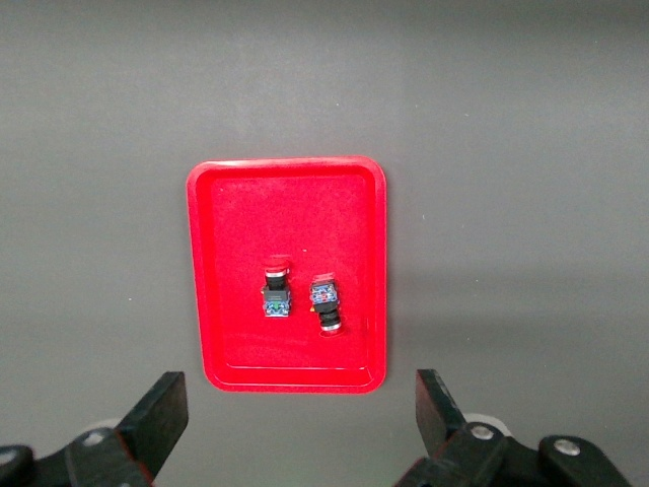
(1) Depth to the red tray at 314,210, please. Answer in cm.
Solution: 54.7 cm.
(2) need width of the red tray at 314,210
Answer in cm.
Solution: 26.9 cm.
